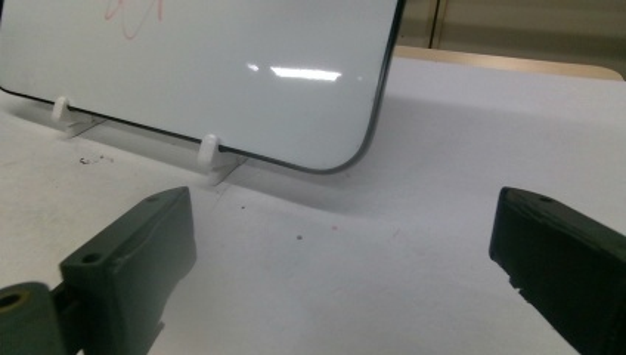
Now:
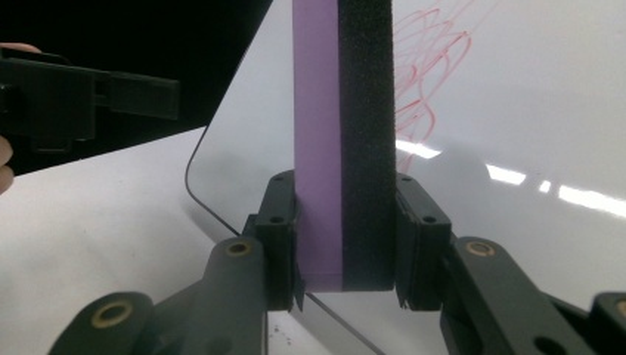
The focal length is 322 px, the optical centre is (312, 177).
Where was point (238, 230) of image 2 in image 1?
[54, 99]
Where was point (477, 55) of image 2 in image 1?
out of view
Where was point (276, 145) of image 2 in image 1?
[66, 16]
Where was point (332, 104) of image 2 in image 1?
out of view
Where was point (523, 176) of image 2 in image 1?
out of view
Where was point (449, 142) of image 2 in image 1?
out of view
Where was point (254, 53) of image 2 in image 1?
out of view
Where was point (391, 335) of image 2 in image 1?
[171, 117]
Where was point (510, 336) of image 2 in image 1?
on the gripper
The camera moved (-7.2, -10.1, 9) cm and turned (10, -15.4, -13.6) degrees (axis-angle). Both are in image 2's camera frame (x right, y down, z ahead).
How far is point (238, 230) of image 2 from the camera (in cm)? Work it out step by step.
Same point in image 1: (54, 99)
Lens distortion: small
Corrected for the turn = (54, 99) rotated by (-10, 15.4, 13.6) degrees = (193, 125)
Disparity in y = 125 - 230 = -105 px
Pixels from centre = 125 - 177 = -52 px
Depth = (focal length · move down - pixels from centre · move ahead) / disparity = (322 · (-10.1) - (-52) · 9) / (-105) = (-3252.2 - (-468)) / (-105) = -2784.2 / (-105) = 26.5 cm
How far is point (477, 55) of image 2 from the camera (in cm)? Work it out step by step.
Same point in image 1: out of view, so can't triangulate
Estimated depth ≈ 19.1 cm
